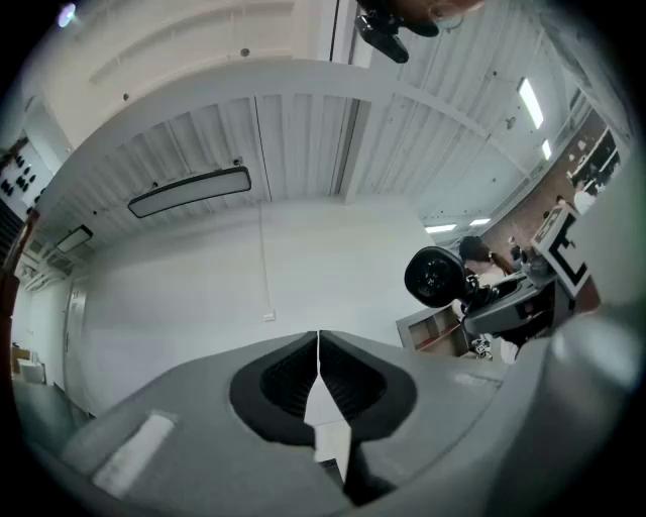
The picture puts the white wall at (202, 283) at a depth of 115 centimeters.
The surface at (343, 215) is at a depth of 168 centimeters.
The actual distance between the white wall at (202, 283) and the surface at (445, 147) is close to 319 centimeters.
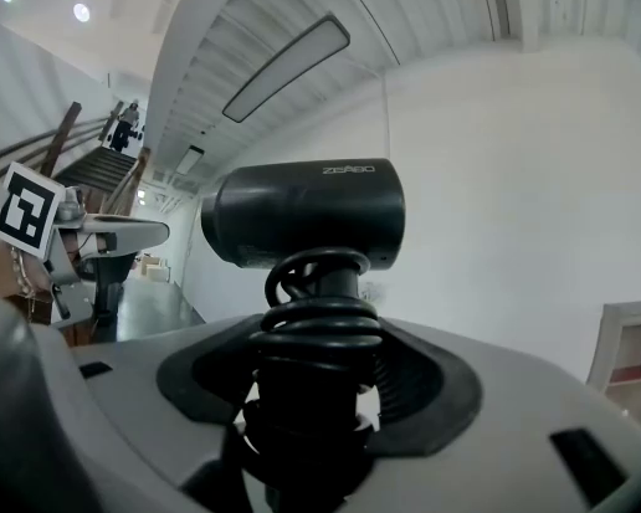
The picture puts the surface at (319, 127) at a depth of 134 centimeters.
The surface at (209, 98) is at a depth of 135 centimeters.
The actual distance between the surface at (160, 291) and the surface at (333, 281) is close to 585 centimeters.
